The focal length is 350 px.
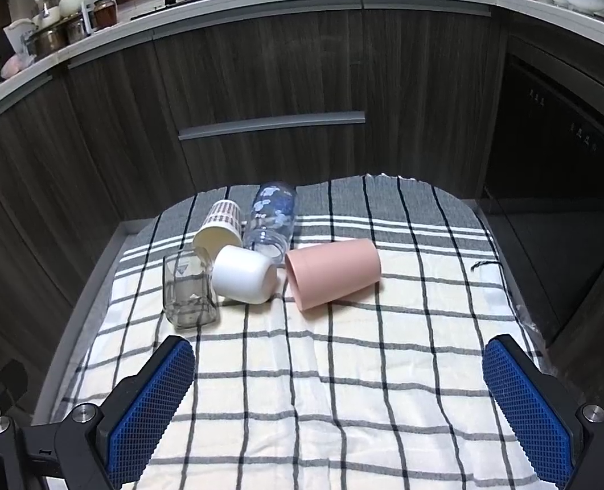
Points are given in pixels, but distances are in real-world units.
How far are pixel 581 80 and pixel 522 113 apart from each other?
27.9 cm

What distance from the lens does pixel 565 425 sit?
0.056m

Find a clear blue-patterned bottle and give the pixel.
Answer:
(271, 219)

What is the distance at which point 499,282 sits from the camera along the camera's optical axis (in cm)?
42.2

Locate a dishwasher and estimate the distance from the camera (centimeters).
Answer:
(561, 216), 61.8 centimeters

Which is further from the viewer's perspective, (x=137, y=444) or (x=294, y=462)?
(x=294, y=462)

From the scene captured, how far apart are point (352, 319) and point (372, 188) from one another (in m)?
0.275

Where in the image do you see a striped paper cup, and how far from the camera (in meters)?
(219,227), 0.469 meters

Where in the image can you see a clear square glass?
(187,290)

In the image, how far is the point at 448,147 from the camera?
40.29 inches

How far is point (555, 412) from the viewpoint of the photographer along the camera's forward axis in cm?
6.1

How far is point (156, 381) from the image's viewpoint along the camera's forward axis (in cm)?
8.9

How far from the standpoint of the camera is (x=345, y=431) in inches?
12.46

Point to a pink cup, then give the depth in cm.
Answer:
[333,271], 40.5 cm

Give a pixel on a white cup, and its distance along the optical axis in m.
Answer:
(243, 274), 0.420 m

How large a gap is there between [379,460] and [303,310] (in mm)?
196

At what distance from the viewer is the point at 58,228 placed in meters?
0.950

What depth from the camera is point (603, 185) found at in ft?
1.480

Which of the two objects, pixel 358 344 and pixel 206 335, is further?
pixel 206 335

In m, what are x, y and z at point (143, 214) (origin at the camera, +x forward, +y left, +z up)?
(1.303, 0.641, 0.120)

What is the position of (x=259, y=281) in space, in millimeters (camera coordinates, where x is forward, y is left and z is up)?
(418, 51, -43)

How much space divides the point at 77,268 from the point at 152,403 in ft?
4.003

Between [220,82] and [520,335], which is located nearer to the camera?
[520,335]
